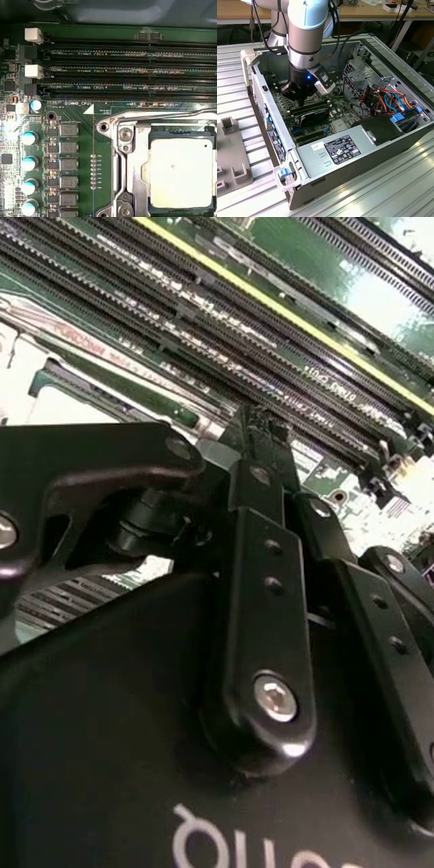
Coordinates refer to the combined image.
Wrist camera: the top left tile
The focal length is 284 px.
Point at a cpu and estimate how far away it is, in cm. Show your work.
Location: (183, 172)
Edges: (177, 138), (177, 208)
Apparent span = 208 - 138 = 70 px
True span: about 4.3 cm
Distance = focal length * true span / apparent span = 284 * 4.3 / 70 = 17.4 cm
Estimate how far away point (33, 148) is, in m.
0.17
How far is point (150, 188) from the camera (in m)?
0.17
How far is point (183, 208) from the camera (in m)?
0.18
